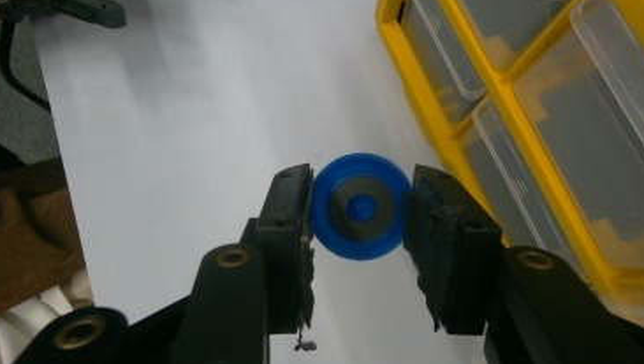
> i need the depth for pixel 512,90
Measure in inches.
8.7 inches.
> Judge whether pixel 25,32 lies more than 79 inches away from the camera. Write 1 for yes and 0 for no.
0
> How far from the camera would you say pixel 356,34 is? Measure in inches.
14.4 inches.
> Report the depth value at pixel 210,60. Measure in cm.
36.2 centimetres.
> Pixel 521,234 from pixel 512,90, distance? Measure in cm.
10.7 centimetres.
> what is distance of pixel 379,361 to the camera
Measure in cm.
30.1 centimetres.
